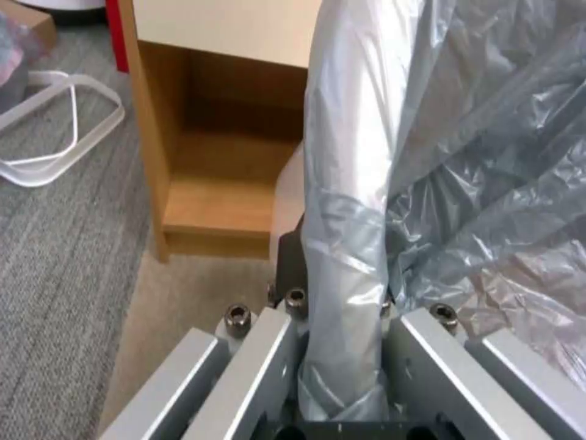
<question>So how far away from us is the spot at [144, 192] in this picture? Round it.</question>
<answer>about 57 centimeters</answer>
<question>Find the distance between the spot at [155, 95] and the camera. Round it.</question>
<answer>about 38 centimeters</answer>
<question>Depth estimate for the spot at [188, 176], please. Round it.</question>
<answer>about 51 centimeters</answer>
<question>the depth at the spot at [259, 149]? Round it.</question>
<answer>about 59 centimeters</answer>
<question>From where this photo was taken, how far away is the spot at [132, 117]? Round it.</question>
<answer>about 68 centimeters</answer>
